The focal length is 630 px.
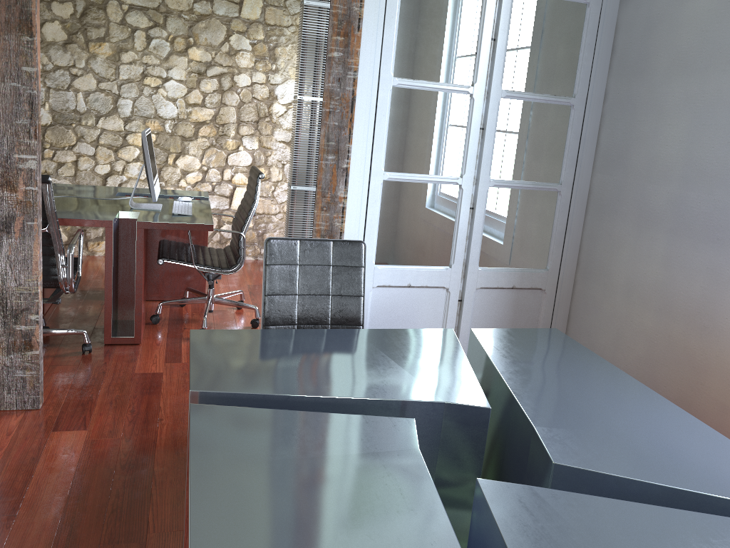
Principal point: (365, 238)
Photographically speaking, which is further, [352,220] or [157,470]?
[352,220]

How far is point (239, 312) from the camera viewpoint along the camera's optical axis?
440 cm

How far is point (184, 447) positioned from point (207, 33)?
3.81m

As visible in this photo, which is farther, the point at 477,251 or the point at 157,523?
the point at 477,251

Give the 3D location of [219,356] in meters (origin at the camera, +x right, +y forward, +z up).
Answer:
(-0.46, 1.98, -0.37)

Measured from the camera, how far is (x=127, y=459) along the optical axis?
253 cm

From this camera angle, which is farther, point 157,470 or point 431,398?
point 157,470

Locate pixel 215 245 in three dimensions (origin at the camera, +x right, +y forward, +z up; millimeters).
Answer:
(-1367, 5778, -65)

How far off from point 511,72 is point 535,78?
0.13 meters

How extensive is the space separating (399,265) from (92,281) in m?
2.82

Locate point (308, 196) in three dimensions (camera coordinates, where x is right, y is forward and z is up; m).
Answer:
(-0.26, 2.87, 0.19)

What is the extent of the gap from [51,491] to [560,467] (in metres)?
1.82

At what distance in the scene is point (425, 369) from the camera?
6.68 ft

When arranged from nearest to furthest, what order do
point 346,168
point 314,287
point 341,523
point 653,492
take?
point 341,523
point 653,492
point 314,287
point 346,168

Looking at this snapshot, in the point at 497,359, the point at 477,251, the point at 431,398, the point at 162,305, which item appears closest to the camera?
the point at 431,398

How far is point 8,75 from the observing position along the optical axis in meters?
2.54

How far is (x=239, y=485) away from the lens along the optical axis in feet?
4.37

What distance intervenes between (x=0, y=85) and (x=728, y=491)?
282cm

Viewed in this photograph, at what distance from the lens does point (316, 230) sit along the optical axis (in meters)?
2.92

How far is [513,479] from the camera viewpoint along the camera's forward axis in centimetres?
184

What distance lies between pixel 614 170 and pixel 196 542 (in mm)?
2612

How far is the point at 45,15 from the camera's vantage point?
16.5ft

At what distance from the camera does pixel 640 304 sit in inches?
113
